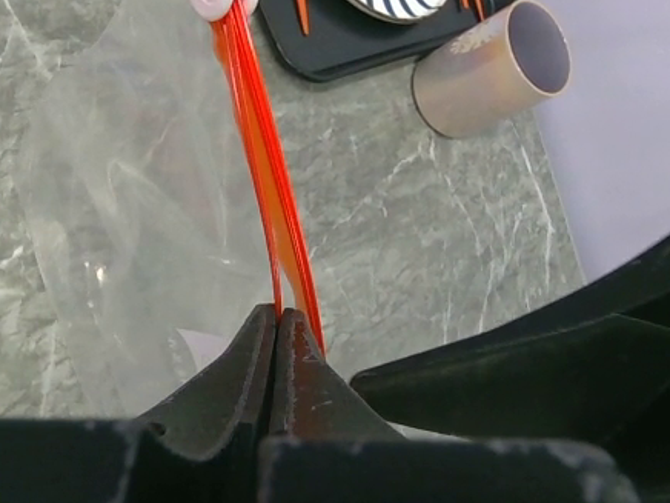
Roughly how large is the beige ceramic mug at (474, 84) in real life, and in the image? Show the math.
Physical size ≈ 13.9 cm
Opposite edges: (422, 117), (561, 32)
Size in the image = sqrt((561 - 422)^2 + (117 - 32)^2) = 163 px
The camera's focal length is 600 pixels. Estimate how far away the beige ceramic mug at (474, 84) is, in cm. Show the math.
Distance from the camera = focal length * physical size / size in the image = 600 * 13.9 / 163 = 51.2 cm
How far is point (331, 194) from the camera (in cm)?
50.3
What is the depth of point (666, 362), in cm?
14.9
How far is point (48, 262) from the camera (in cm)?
37.5
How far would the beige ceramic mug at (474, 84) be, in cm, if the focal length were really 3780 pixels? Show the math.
Distance from the camera = focal length * physical size / size in the image = 3780 * 13.9 / 163 = 322.3 cm
